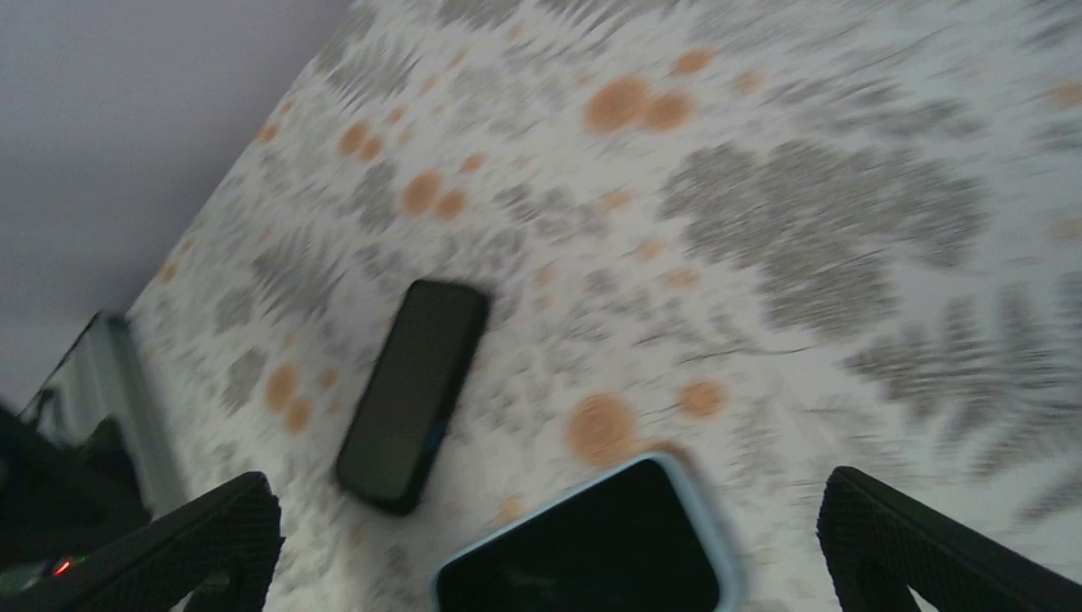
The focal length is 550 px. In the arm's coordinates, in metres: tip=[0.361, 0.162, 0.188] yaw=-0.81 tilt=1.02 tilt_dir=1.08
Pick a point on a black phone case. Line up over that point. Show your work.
Black phone case: at (400, 506)
Spot straight below the gripper: (748, 565)
Gap right in the picture ≈ -0.195 m
Gap up in the picture ≈ 0.036 m
Picture right, in the arm's axes = (cos(yaw), sin(yaw)) = (cos(-0.81), sin(-0.81)) = (0.689, -0.724)
Picture up, in the arm's axes = (-sin(yaw), cos(yaw)) = (0.724, 0.689)
Move = gap right · picture right + gap up · picture up = -0.195 · (0.689, -0.724) + 0.036 · (0.724, 0.689) = (-0.108, 0.166) m
Goal = tip + move = (0.361, 0.162) + (-0.108, 0.166) = (0.253, 0.328) m
Distance to move = √((-0.108)² + 0.166²) = 0.198 m
Already lined up (within 0.02 m)? 0.198 ≥ 0.02, so no
